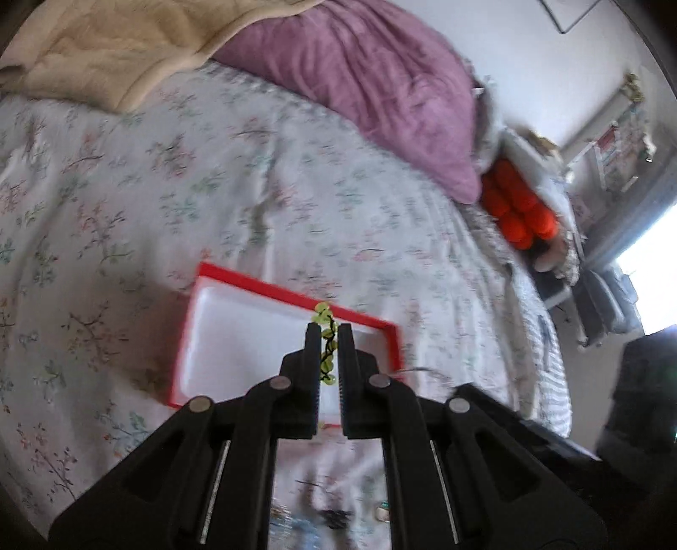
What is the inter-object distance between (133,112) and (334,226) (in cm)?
29.0

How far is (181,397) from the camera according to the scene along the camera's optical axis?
0.376 ft

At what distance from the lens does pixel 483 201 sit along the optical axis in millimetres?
816

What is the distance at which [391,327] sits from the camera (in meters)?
0.230

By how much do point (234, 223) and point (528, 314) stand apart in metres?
0.703

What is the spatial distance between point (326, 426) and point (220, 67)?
0.550 metres

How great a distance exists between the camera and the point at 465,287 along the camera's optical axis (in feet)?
1.478

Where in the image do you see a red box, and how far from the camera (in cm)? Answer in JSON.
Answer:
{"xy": [292, 296], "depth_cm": 18.4}

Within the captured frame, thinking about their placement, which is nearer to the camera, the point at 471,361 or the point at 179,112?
the point at 179,112

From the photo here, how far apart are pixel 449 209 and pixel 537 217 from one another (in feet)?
1.646

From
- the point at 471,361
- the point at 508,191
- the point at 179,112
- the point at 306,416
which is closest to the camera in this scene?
the point at 306,416

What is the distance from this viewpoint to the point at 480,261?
20.31 inches

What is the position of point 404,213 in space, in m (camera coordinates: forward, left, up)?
(0.403, -0.124, 0.087)

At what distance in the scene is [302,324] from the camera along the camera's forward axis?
0.194 m

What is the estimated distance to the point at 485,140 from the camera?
66.6cm

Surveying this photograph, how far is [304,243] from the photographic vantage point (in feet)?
0.935

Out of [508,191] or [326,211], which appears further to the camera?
[508,191]

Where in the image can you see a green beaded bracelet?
(327, 335)

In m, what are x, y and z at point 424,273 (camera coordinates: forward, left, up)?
(0.395, -0.154, -0.011)
